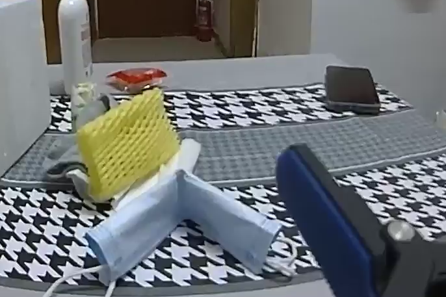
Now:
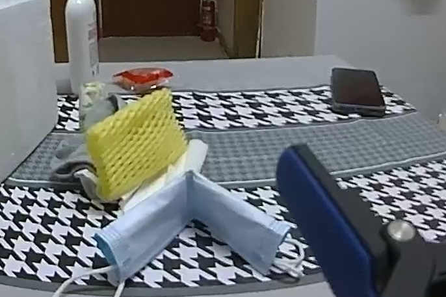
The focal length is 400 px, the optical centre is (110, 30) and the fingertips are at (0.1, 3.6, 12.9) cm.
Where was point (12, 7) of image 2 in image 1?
[3, 8]
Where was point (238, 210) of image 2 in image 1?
[229, 209]
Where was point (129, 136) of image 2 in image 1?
[120, 136]
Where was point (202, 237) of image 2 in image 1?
[194, 236]
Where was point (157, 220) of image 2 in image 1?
[148, 219]
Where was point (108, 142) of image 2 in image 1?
[99, 141]
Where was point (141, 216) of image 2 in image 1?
[132, 215]
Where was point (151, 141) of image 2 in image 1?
[143, 140]
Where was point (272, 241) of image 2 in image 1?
[263, 240]
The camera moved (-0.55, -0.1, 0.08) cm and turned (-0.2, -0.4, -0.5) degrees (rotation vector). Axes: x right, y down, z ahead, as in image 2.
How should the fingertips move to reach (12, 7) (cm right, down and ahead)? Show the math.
Match in image 1: (3, 8)
Lens distortion: small
Corrected for the turn = (3, 8) rotated by (0.2, 0.4, 0.5) degrees = (6, 6)
Parallax in x = 6 − 12 = -6 px, too small to triangulate
Depth ≈ 37.3 cm
Right of the camera ≈ -9.4 cm
Down from the camera ≈ -2.2 cm
From the fingertips = (right, down, depth) − fingertips = (-9.4, -2.2, 37.3) − (0.1, 3.6, 12.9) = (-9.5, -5.8, 24.4) cm
Between the fingers? no
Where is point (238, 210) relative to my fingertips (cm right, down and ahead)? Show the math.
Match in image 1: (229, 209)
Lens distortion: too large to triangulate
Depth ≈ 24.3 cm
Right of the camera ≈ 8.7 cm
Down from the camera ≈ 12.3 cm
From the fingertips = (right, down, depth) − fingertips = (8.7, 12.3, 24.3) − (0.1, 3.6, 12.9) = (8.6, 8.7, 11.4) cm
Between the fingers? no
